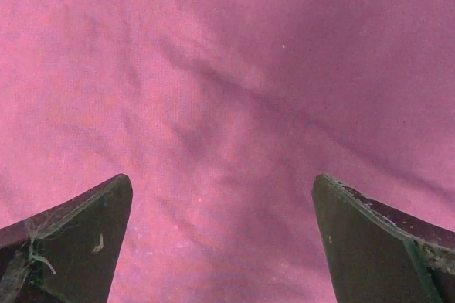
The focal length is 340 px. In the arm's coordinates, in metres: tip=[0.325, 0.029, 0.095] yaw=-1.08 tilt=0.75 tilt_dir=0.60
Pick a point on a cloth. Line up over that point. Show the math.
Cloth: at (221, 74)
Going straight down, the gripper lands at: (235, 149)
Error right in the image ≈ -0.010 m
Error up in the image ≈ 0.052 m
Image right, in the arm's axes = (cos(yaw), sin(yaw)) = (cos(-1.08), sin(-1.08)) = (0.471, -0.882)
Image up, in the arm's axes = (-sin(yaw), cos(yaw)) = (0.882, 0.471)
Move = error right × image right + error up × image up = -0.010 × (0.471, -0.882) + 0.052 × (0.882, 0.471) = (0.041, 0.033) m
Goal = tip + move = (0.325, 0.029) + (0.041, 0.033) = (0.366, 0.062) m
Length of the move = √(0.041² + 0.033²) = 0.053 m
Lined up to begin with (within 0.02 m)? 0.053 ≥ 0.02, so no
